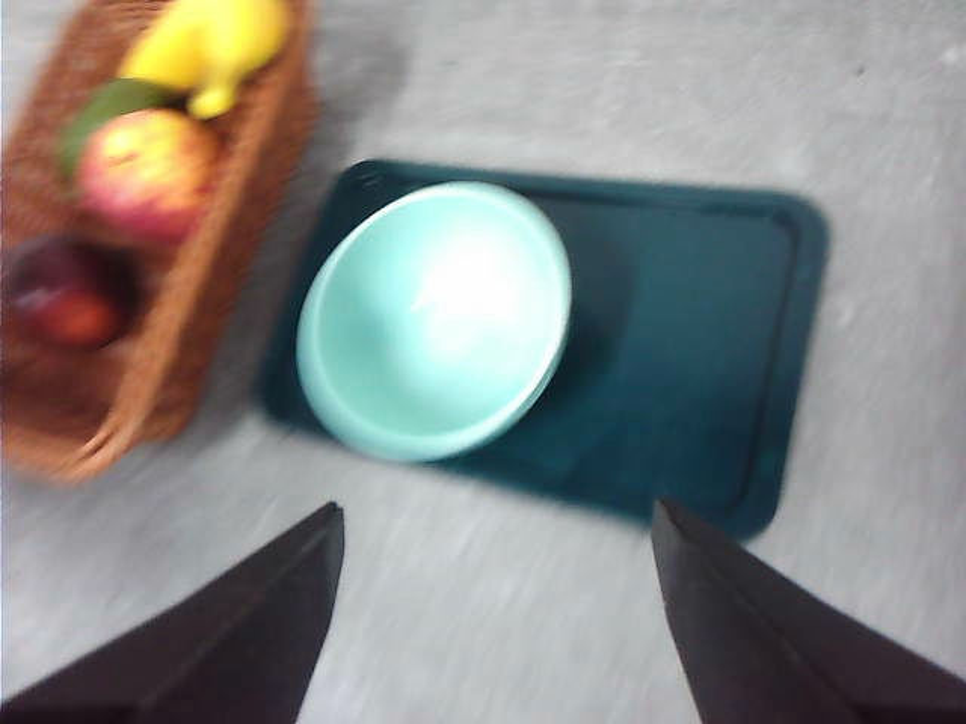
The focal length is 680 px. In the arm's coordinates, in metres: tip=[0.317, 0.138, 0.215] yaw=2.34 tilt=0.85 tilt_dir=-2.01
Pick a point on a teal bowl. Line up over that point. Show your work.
Teal bowl: at (438, 308)
Going straight down, the gripper lands at: (657, 599)
Gap right in the image ≈ -0.095 m
Gap up in the image ≈ 0.139 m
Image right, in the arm's axes = (cos(yaw), sin(yaw)) = (cos(2.34), sin(2.34)) = (-0.696, 0.718)
Image up, in the arm's axes = (-sin(yaw), cos(yaw)) = (-0.718, -0.696)
Move = gap right × image right + gap up × image up = -0.095 × (-0.696, 0.718) + 0.139 × (-0.718, -0.696) = (-0.034, -0.165) m
New position = tip + move = (0.317, 0.138) + (-0.034, -0.165) = (0.283, -0.027) m
Length of the move = √((-0.034)² + (-0.165)²) = 0.168 m
Lined up before the move (within 0.02 m)? 0.168 ≥ 0.02, so no
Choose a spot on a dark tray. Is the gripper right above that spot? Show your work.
Dark tray: at (669, 400)
Going straight down, the gripper lands at: (657, 599)
Gap right in the image ≈ 0.014 m
Gap up in the image ≈ 0.083 m
Image right, in the arm's axes = (cos(yaw), sin(yaw)) = (cos(2.34), sin(2.34)) = (-0.696, 0.718)
Image up, in the arm's axes = (-sin(yaw), cos(yaw)) = (-0.718, -0.696)
Move = gap right × image right + gap up × image up = 0.014 × (-0.696, 0.718) + 0.083 × (-0.718, -0.696) = (-0.069, -0.048) m
New position = tip + move = (0.317, 0.138) + (-0.069, -0.048) = (0.248, 0.090) m
Length of the move = √((-0.069)² + (-0.048)²) = 0.084 m
Lined up (within 0.02 m)? 0.084 ≥ 0.02, so no
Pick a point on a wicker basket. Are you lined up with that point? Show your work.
Wicker basket: at (79, 408)
Going straight down, the gripper lands at: (657, 599)
Gap right in the image ≈ -0.318 m
Gap up in the image ≈ 0.107 m
Image right, in the arm's axes = (cos(yaw), sin(yaw)) = (cos(2.34), sin(2.34)) = (-0.696, 0.718)
Image up, in the arm's axes = (-sin(yaw), cos(yaw)) = (-0.718, -0.696)
Move = gap right × image right + gap up × image up = -0.318 × (-0.696, 0.718) + 0.107 × (-0.718, -0.696) = (0.145, -0.303) m
New position = tip + move = (0.317, 0.138) + (0.145, -0.303) = (0.462, -0.165) m
Length of the move = √(0.145² + (-0.303)²) = 0.336 m
Lined up (within 0.02 m)? 0.336 ≥ 0.02, so no
